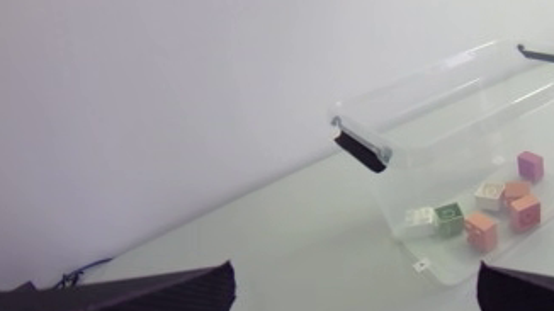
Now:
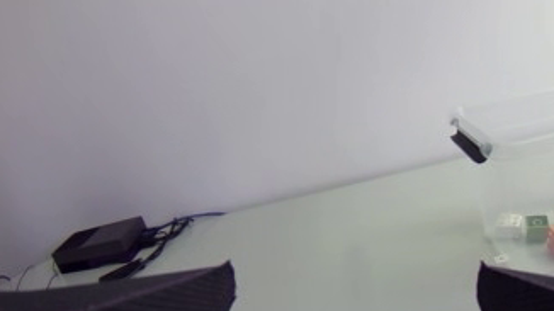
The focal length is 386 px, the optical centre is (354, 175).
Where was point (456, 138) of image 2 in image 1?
[342, 141]
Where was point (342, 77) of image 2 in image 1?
[203, 83]
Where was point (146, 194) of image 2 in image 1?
[27, 254]
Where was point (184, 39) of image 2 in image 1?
[30, 75]
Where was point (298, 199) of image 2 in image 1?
[183, 227]
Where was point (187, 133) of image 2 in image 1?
[53, 179]
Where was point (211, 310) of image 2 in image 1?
on the gripper
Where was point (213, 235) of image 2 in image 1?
hidden
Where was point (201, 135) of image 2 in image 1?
[67, 178]
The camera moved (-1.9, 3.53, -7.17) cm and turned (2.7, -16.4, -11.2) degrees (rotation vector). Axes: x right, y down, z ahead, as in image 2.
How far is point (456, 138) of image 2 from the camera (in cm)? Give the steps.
Match in image 1: (342, 141)
Lens distortion: small
With the camera's turn undone = (342, 141) rotated by (-2.7, 16.4, 11.2) degrees = (459, 168)
Parallax in y = 168 - 138 = 30 px
Pixels from centre = 168 - 175 = -7 px
Depth = (focal length * move down - pixels from centre * move ahead) / parallax = (386 * 3.53 - (-7) * (-7.17)) / 30 = (1362.58 - 50.19) / 30 = 1312.39 / 30 = 43.7 cm
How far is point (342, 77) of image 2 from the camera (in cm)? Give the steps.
Match in image 1: (203, 83)
Lens distortion: too large to triangulate
Depth: about 74.9 cm
